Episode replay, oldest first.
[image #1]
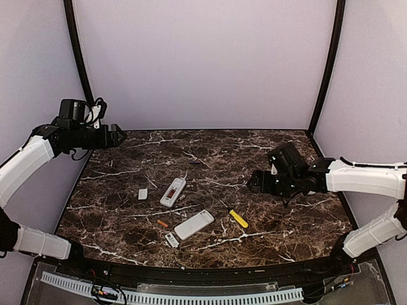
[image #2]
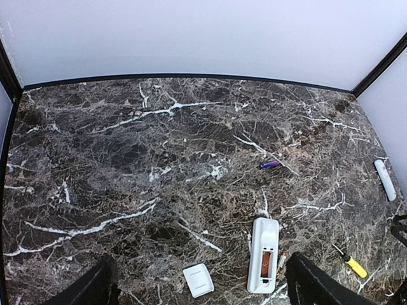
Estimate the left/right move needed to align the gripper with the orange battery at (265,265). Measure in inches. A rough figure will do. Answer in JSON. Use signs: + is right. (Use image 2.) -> {"right_in": 4}
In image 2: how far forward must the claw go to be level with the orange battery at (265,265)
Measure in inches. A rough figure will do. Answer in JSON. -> {"result_in": 6}
